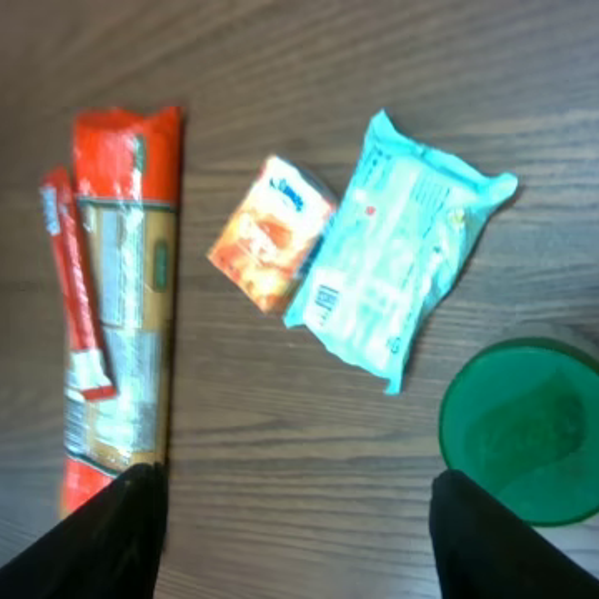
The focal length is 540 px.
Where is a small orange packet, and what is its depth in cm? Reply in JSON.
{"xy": [272, 233], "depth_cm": 30.2}
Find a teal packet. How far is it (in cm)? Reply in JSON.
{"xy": [420, 205], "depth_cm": 26.4}
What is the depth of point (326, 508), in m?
0.324
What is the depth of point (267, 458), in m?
0.343
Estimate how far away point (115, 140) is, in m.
0.342
